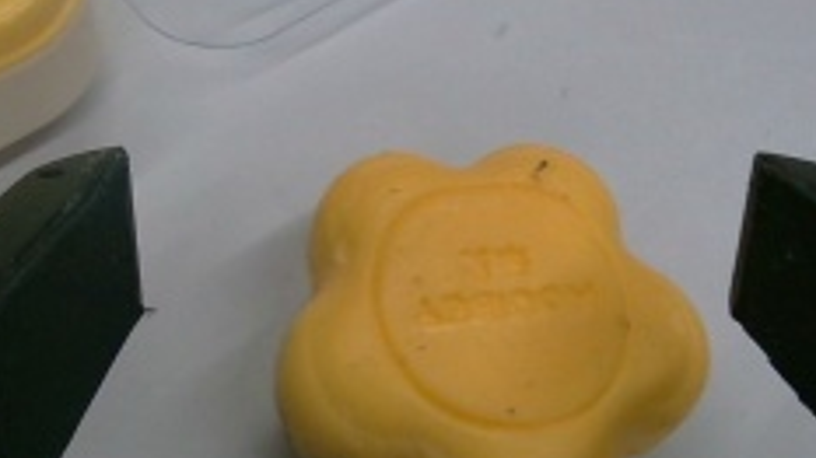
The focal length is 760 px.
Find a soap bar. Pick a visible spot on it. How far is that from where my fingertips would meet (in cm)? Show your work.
Where the fingertips would meet: pixel (426, 197), depth ≈ 11.4 cm
Soap bar: pixel (495, 340), depth ≈ 10.6 cm
Ahead = object depth - fingertip depth = 10.6 - 11.4 = -0.8 cm
Right of the fingertips ≈ 0.9 cm
Down from the fingertips ≈ 1.9 cm
Total distance = sqrt(ahead^2 + right^2 + down^2) = sqrt((-0.8)^2 + 0.9^2 + 1.9^2) = 2.2 cm
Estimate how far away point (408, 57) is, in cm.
17.6
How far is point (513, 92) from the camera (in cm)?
17.3
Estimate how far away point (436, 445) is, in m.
0.099
